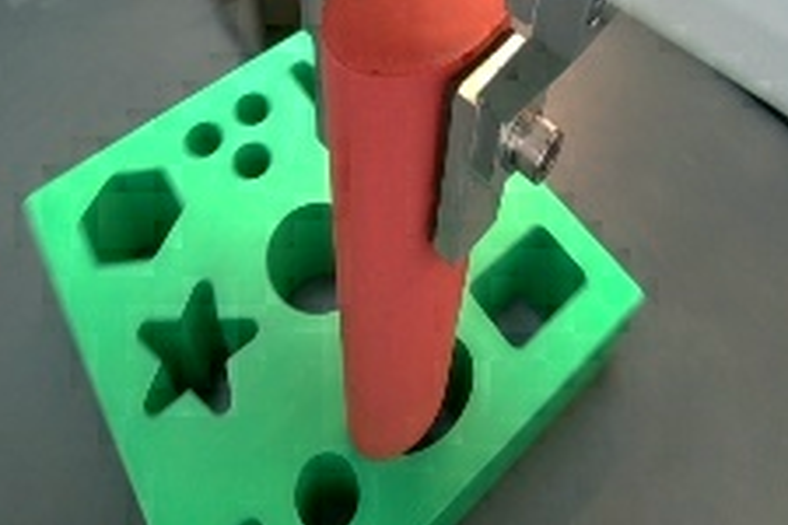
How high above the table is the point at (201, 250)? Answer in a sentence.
Relative to the table, the height of the point at (201, 250) is 5cm.
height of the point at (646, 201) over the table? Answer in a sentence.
The point at (646, 201) is 0cm above the table.
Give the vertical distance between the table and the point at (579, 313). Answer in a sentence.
The point at (579, 313) is 5cm above the table.
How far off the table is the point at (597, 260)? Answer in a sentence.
The point at (597, 260) is 5cm above the table.
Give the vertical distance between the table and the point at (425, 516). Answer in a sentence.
The point at (425, 516) is 5cm above the table.
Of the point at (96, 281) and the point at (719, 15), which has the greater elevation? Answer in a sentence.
The one that's higher is the point at (719, 15).
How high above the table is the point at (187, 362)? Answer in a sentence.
Measured up from the table, the point at (187, 362) is at 2cm.
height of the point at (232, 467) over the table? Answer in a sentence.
The point at (232, 467) is 5cm above the table.
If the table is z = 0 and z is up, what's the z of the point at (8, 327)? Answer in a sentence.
Relative to the table, the height of the point at (8, 327) is 0cm.
